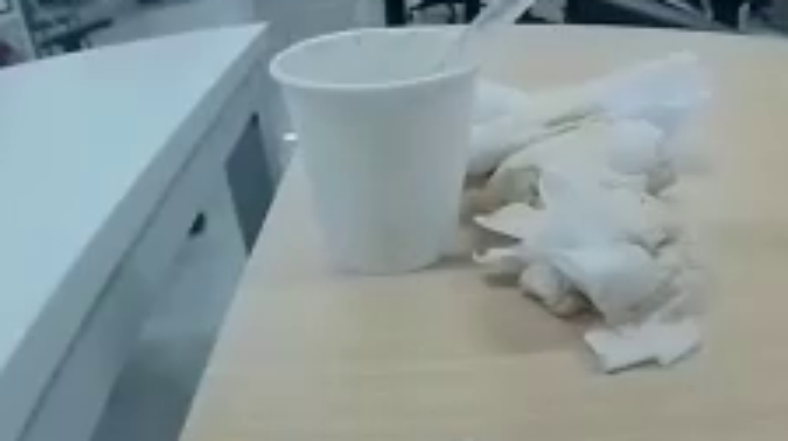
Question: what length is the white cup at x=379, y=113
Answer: Roughly 9.0 cm at its longest.

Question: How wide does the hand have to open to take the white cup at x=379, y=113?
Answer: I'd estimate 5.2 cm.

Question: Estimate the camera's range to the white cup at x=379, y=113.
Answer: Looks like 14.6 cm.

